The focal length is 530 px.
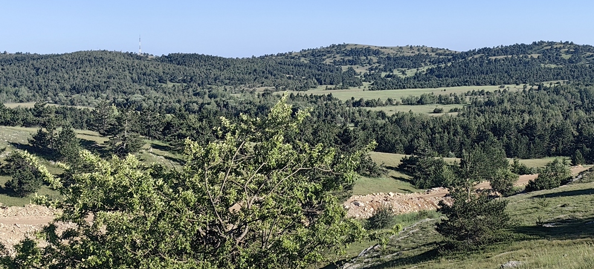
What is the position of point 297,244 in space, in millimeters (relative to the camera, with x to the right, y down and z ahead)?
(82, 1825, 9265)

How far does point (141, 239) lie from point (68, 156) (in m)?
68.2

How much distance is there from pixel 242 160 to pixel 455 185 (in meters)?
21.1

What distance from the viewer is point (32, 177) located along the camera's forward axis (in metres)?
67.4

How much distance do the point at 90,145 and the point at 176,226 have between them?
8264cm

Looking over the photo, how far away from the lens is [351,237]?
9924mm

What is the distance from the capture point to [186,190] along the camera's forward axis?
964 cm

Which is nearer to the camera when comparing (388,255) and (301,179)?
(301,179)

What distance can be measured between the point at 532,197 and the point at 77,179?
146ft

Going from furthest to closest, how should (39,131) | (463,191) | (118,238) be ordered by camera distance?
(39,131)
(463,191)
(118,238)

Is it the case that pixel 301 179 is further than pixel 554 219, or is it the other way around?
pixel 554 219

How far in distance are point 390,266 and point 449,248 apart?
320 centimetres

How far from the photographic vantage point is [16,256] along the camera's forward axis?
10089 millimetres

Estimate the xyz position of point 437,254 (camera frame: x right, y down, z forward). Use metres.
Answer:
(7.49, 6.33, 27.46)

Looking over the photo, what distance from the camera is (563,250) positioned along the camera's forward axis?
19.8 m

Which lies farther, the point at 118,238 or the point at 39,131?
the point at 39,131

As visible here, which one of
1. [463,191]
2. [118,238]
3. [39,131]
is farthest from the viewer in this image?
[39,131]

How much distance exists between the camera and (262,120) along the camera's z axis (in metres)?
11.0

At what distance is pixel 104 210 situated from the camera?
9.90m

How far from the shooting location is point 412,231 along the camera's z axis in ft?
128

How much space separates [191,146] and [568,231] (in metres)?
22.1

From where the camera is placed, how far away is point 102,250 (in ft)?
29.2

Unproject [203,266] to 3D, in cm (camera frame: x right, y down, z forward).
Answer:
(-134, 203, 895)
